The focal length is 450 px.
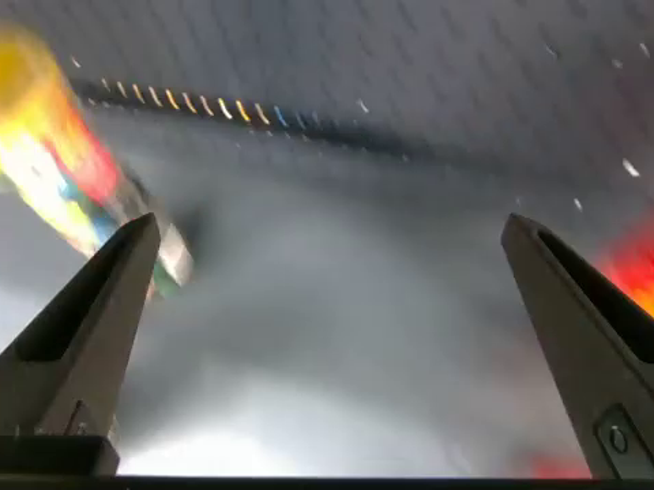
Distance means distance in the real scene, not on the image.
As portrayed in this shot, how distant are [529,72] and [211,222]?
270 millimetres

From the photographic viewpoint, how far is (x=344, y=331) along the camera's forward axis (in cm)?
35.0

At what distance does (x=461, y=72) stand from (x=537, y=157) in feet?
0.326

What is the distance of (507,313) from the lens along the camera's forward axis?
354 millimetres

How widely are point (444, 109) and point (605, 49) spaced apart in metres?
0.104

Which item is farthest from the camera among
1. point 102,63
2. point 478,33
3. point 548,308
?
point 102,63

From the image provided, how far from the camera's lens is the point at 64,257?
15.08 inches

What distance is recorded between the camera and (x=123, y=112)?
1.363 ft

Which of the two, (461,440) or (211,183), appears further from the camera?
(211,183)

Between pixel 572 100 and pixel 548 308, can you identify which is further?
pixel 572 100

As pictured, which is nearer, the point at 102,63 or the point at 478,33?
the point at 478,33

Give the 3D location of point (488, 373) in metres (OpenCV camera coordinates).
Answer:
(0.117, 0.094, 0.336)

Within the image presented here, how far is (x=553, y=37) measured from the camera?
281 millimetres

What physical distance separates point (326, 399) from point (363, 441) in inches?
1.50

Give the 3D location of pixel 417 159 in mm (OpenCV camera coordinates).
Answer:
(76, -73, 386)

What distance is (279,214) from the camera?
0.393 meters

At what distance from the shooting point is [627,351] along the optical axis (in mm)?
81

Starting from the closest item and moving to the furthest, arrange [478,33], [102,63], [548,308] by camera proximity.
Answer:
1. [548,308]
2. [478,33]
3. [102,63]

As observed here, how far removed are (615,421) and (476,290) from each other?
287 millimetres

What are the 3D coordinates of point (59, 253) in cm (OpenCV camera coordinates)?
(-24.2, 0.8, 38.4)

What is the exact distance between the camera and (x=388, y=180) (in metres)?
0.400

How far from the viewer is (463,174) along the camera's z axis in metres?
0.388

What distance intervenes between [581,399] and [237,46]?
1.031 feet
